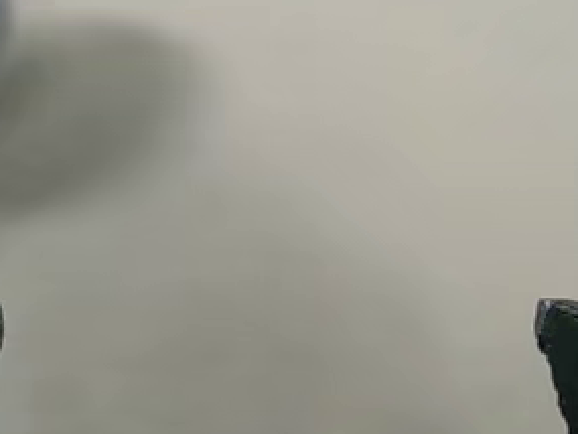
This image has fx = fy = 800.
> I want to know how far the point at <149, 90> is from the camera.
255 mm
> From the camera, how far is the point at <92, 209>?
223 mm
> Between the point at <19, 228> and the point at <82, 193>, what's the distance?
21 mm
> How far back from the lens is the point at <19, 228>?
220 mm
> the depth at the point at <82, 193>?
227 mm
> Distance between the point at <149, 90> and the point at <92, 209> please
52 mm
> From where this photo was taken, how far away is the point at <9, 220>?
223 mm
